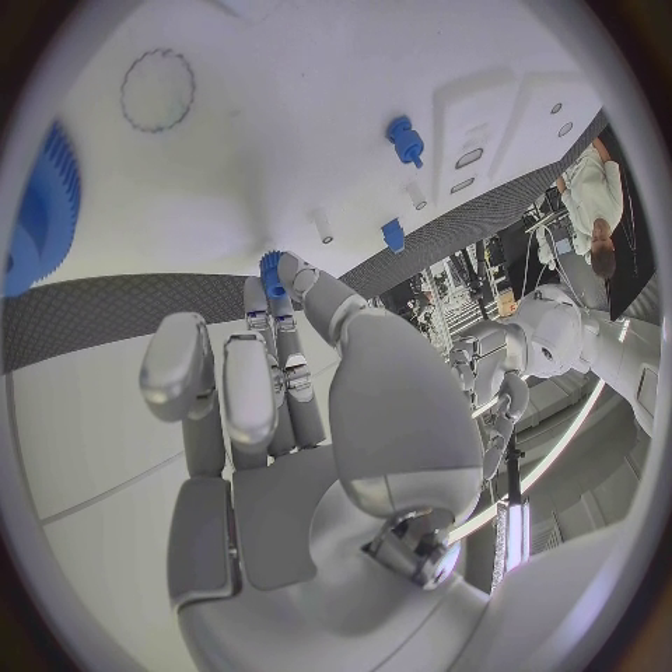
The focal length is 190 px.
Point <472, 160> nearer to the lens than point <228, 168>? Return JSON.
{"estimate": false}
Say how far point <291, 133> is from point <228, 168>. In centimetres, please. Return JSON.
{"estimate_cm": 2.9}
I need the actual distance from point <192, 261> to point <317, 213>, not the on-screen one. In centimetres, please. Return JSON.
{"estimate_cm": 9.0}
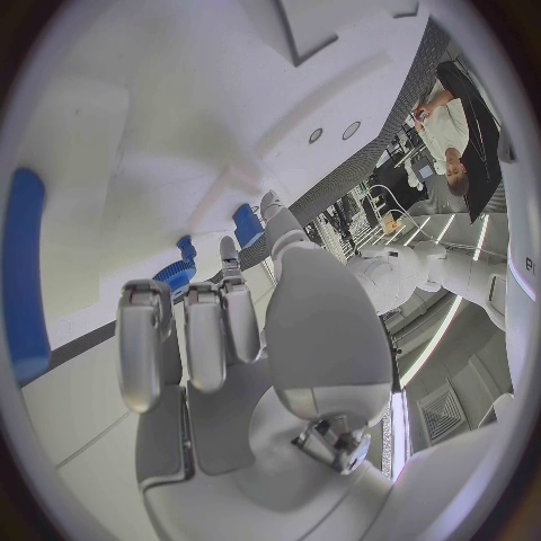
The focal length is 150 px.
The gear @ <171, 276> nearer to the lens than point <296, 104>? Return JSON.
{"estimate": false}
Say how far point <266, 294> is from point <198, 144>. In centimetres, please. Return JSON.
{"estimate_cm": 139.0}
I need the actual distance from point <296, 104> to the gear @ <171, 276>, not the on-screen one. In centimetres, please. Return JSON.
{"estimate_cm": 16.8}
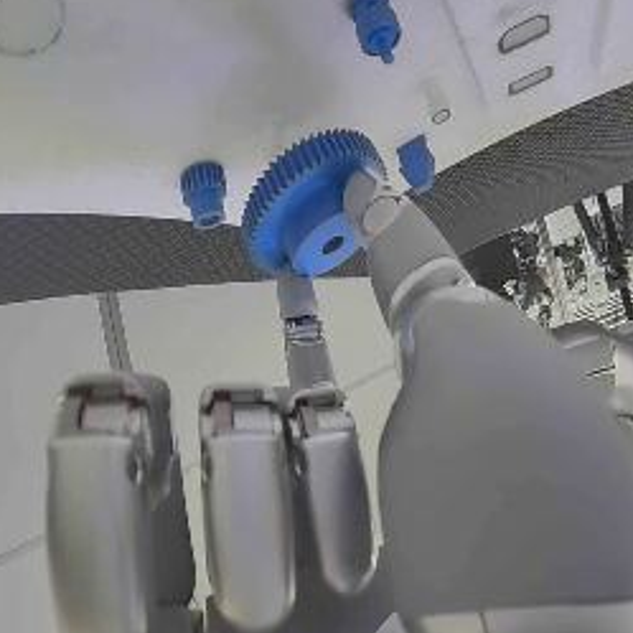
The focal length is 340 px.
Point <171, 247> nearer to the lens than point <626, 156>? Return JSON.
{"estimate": true}
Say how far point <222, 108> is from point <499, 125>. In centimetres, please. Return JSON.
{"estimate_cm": 17.8}
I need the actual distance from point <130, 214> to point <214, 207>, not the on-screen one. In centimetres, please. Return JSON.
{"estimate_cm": 5.7}
